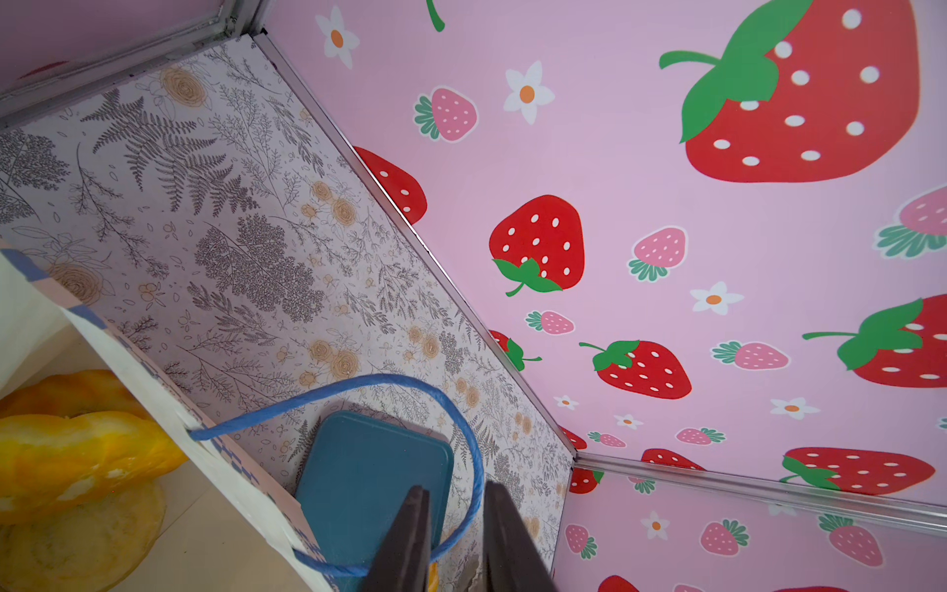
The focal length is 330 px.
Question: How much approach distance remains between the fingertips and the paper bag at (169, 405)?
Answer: 4.5cm.

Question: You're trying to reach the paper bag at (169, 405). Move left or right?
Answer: Left.

